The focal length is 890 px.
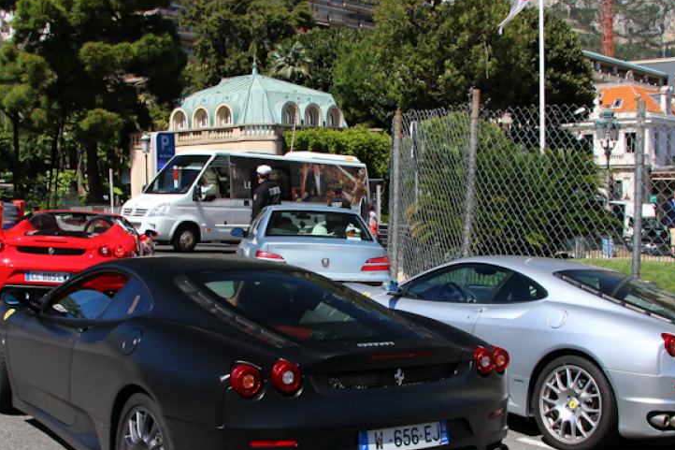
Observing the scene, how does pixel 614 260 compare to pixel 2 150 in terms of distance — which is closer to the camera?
pixel 614 260

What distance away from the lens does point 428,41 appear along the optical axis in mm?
40831

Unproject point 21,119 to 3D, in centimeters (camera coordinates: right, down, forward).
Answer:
(-1810, -600, 5148)

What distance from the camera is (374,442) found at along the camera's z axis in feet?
13.2

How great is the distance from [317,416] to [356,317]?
105cm

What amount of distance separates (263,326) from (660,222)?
728 inches

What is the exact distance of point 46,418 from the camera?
17.9 ft

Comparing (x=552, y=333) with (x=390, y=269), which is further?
(x=390, y=269)

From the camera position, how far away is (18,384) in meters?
5.92

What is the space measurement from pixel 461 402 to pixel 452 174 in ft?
23.7

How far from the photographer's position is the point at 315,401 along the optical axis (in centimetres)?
394

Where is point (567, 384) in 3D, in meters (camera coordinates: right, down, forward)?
(1.60, 1.12, 6.15)

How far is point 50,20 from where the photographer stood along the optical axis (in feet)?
120

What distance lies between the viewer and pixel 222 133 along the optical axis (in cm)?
5055

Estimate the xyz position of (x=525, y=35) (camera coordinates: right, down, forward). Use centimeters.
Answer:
(895, -897, 4286)

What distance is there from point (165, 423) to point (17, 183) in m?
41.5

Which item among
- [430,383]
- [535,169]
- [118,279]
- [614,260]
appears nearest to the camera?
[430,383]

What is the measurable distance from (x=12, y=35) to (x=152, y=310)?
3761 centimetres

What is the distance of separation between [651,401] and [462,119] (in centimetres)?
641

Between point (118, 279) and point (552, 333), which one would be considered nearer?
point (118, 279)

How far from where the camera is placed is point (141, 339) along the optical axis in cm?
445

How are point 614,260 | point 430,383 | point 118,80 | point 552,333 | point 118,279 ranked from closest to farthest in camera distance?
point 430,383, point 118,279, point 552,333, point 614,260, point 118,80

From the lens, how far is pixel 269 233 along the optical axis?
12.6 meters
